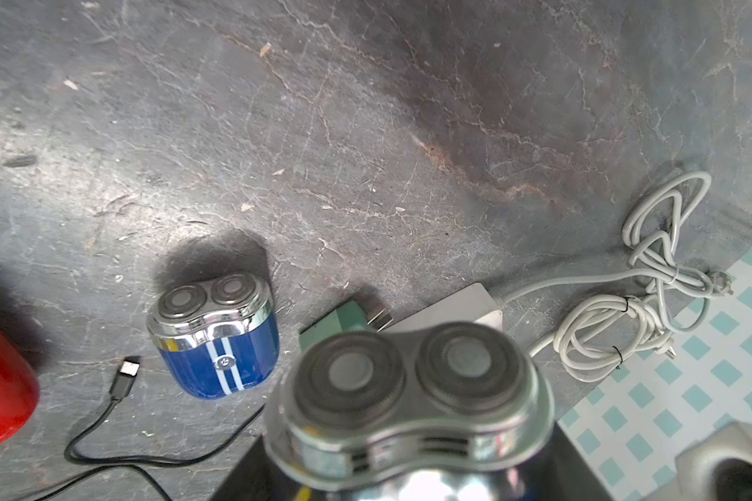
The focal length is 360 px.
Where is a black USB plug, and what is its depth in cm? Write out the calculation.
Pixel: (122, 386)
Endpoints: (115, 401), (133, 357)
Size in pixels = √((133 - 115)² + (401 - 357)²) = 48 px
Actual size ≈ 2.7 cm
Distance = focal length · actual size / size in pixels = 360 · 2.7 / 48 = 20.3 cm
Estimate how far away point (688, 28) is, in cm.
25.4
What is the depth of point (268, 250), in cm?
20.0
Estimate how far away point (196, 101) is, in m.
0.149
